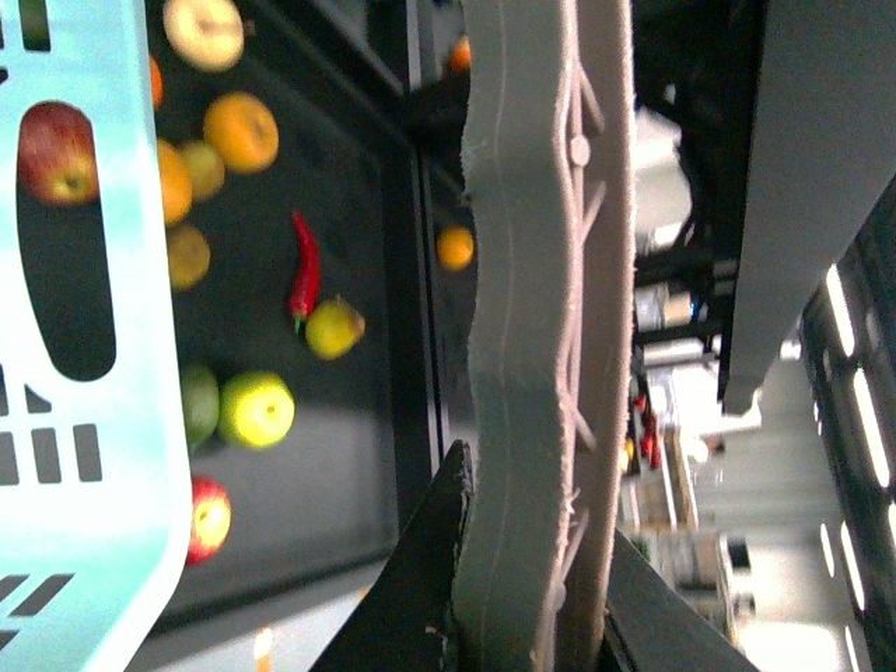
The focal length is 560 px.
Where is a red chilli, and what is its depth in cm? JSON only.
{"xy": [303, 300], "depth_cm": 72.6}
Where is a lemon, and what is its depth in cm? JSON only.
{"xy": [333, 328], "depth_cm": 75.6}
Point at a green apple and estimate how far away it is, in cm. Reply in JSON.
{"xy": [256, 416], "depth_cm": 57.1}
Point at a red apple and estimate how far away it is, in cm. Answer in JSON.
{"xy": [210, 528], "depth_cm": 48.5}
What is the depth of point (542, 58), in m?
0.063
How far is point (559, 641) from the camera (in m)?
0.065
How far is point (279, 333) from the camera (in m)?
0.696
